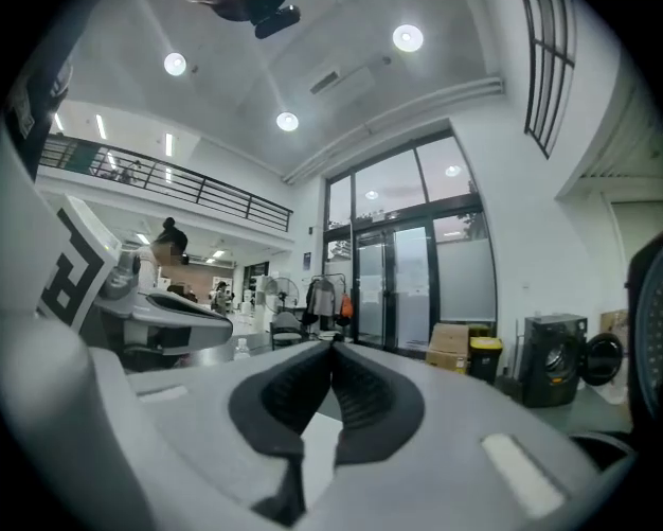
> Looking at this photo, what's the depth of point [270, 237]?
409.8 cm.
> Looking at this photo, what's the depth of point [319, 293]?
330.8 cm.
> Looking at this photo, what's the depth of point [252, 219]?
393.7 cm.
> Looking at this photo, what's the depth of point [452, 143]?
224.2 cm.
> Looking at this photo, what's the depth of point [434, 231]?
245.0 cm.
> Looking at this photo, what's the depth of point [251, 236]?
371.9 cm.
